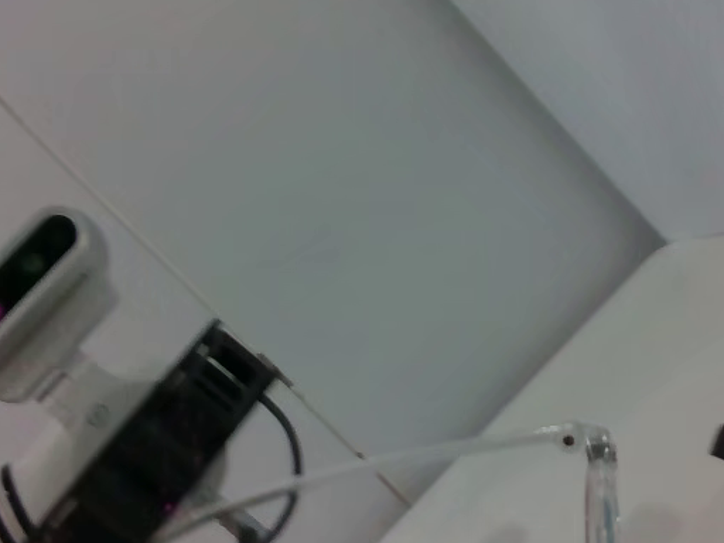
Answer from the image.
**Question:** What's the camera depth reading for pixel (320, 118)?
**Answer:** The depth is 0.75 metres.

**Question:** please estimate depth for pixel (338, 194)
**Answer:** Roughly 0.75 metres from the viewpoint.

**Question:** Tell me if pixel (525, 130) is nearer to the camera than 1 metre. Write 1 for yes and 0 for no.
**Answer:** 1

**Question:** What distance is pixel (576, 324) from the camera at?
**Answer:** Pixel (576, 324) sits about 0.81 metres away.

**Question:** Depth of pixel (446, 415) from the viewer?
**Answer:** That's 0.78 metres.

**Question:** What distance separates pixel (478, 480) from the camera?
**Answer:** Close to 0.75 metres.

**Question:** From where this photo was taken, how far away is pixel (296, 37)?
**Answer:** I'd say 0.74 metres.

